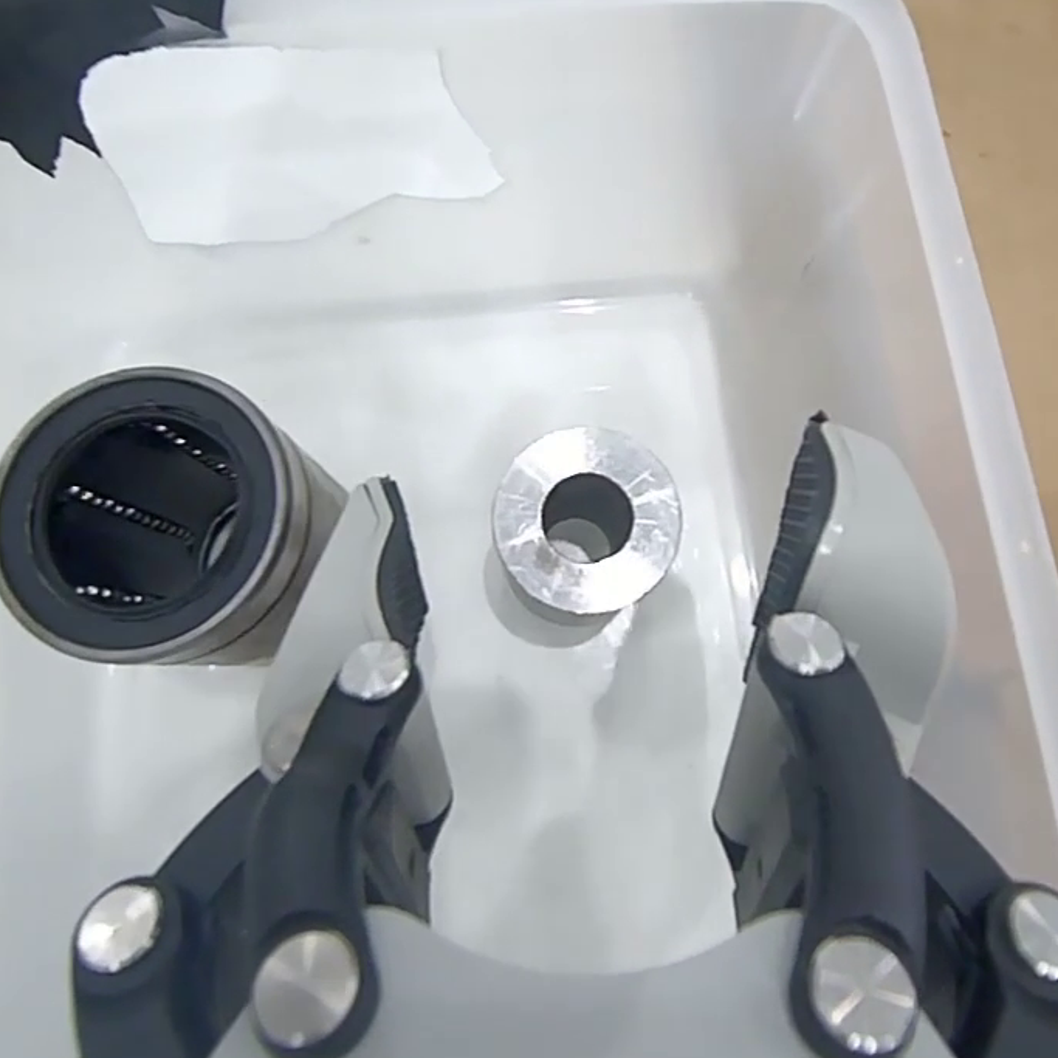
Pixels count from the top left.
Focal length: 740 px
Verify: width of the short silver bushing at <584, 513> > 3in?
no
